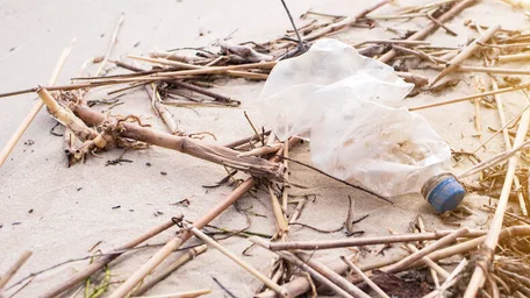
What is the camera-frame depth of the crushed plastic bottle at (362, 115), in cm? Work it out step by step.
Edge pixels: (262, 87), (464, 192)
Actual size parallel to the image plane: about 16.1 cm
Apparent size = sqrt((464 - 262)^2 + (192 - 87)^2) = 228 px
Focal length: about 2100 px
Depth = focal length * actual size / apparent size = 2100 * 16.1 / 228 = 148.3 cm
